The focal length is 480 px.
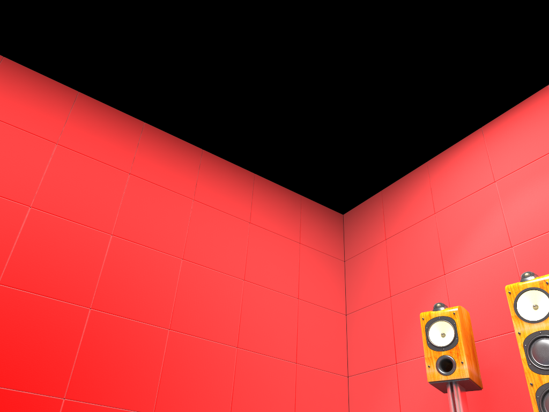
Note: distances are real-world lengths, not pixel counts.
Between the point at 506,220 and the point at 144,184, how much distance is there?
95.6 inches

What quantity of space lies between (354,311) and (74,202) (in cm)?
228

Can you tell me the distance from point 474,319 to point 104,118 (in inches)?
112

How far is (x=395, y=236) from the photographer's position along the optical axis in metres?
3.80

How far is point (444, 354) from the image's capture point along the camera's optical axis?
7.79ft

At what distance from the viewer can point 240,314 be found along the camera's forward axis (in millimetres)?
3355

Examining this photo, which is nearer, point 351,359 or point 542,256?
point 542,256

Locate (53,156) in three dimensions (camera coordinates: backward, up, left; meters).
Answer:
(-3.06, 0.32, 1.42)

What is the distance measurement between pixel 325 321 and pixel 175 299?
1290mm

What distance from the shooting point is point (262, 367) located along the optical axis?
327cm

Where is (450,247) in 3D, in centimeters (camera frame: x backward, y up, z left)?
(-329, -29, -122)

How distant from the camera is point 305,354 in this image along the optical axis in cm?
352

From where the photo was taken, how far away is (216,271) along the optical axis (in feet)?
11.1

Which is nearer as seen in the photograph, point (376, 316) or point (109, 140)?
point (109, 140)

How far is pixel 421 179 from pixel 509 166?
76 cm

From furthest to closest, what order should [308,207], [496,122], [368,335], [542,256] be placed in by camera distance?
[308,207]
[368,335]
[496,122]
[542,256]

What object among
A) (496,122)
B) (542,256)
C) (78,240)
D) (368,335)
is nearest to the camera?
(542,256)

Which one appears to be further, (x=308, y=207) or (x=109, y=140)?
(x=308, y=207)

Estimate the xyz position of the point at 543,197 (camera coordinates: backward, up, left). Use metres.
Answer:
(-2.85, 0.05, -1.61)

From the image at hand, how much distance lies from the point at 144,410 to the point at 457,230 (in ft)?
7.59

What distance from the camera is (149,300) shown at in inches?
118

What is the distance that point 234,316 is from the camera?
3.31 metres

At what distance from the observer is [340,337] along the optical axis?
380 cm
